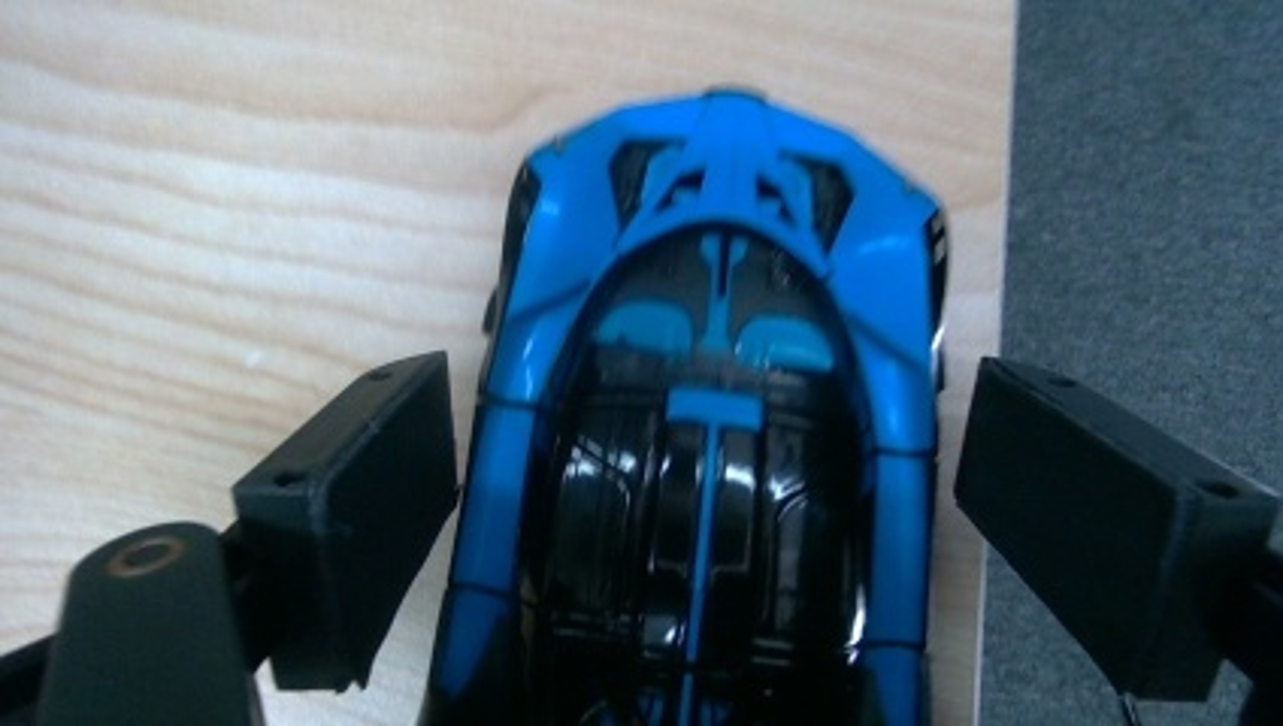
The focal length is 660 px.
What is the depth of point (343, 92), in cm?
13.5
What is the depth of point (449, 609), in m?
0.07
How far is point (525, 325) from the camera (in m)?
0.08
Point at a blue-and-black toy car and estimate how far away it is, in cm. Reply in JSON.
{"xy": [691, 546], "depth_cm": 6.9}
